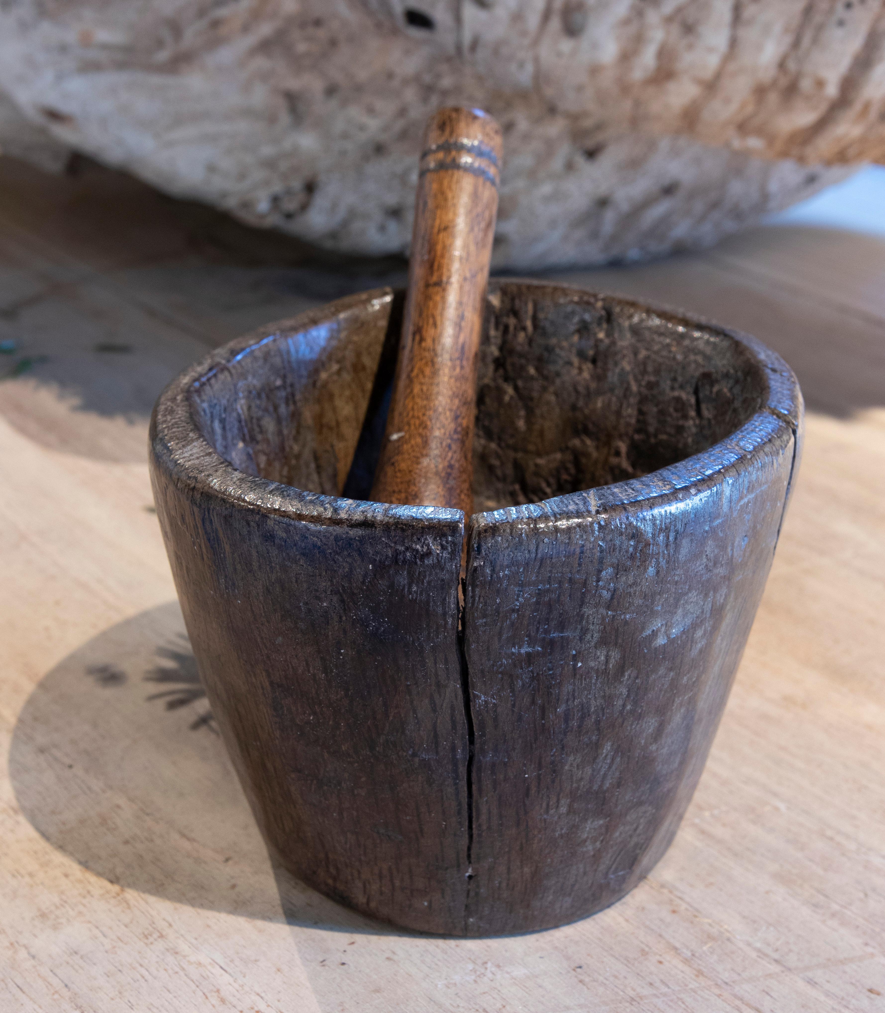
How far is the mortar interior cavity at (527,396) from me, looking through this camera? It's 0.452 metres away.
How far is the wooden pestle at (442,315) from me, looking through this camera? It's 0.410 metres away.
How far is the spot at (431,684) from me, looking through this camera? It's 0.338 metres away.
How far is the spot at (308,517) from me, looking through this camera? It's 0.329 metres away.
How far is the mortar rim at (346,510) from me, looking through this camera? It's 0.329 metres away.
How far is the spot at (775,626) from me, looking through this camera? It's 0.491 metres away.
